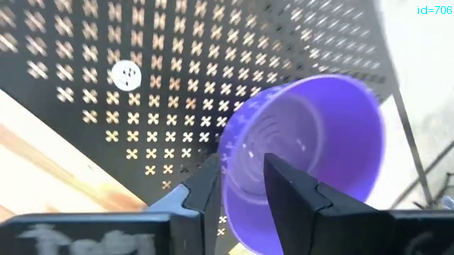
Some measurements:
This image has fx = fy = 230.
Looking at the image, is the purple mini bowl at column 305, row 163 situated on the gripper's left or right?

right

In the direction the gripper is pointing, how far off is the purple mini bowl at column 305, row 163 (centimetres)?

7.7 centimeters

